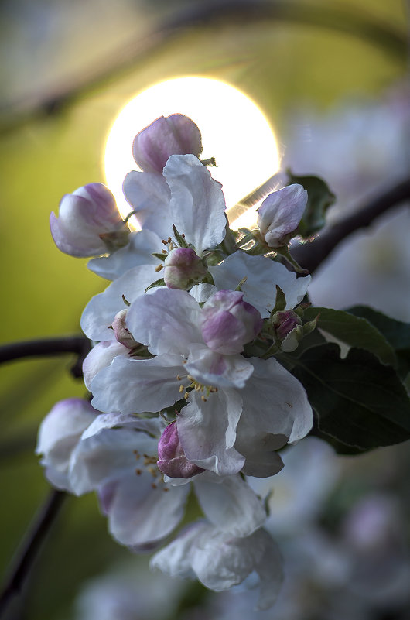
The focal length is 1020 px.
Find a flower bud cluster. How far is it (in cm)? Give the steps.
Position in the image: (180, 362)
Endpoints: (172, 114), (203, 583)
Span in pixels = sqrt((203 - 172)**2 + (583 - 114)**2) = 470 px
True span ~ 9.2 cm
Depth = focal length * true span / span in pixels = 1020 * 9.2 / 470 = 20.0 cm
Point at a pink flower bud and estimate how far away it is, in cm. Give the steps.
Position in the image: (88, 222)
Endpoints: (51, 232), (120, 215)
Span in pixels = sqrt((120 - 51)**2 + (232 - 215)**2) = 71 px
True span ~ 1.5 cm
Depth = focal length * true span / span in pixels = 1020 * 1.5 / 71 = 21.5 cm
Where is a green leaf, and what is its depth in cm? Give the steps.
Position in the image: (353, 332)
Endpoints: (307, 308), (396, 357)
Span in pixels = sqrt((396 - 307)**2 + (357 - 308)**2) = 102 px
True span ~ 2.1 cm
Depth = focal length * true span / span in pixels = 1020 * 2.1 / 102 = 21.0 cm
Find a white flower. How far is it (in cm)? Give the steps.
Position in the image: (203, 388)
Endpoints: (101, 346), (296, 440)
Span in pixels = sqrt((296 - 101)**2 + (440 - 346)**2) = 216 px
True span ~ 4.1 cm
Depth = focal length * true span / span in pixels = 1020 * 4.1 / 216 = 19.4 cm
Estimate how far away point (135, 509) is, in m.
0.240
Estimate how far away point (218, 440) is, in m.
0.193
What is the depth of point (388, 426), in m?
0.209
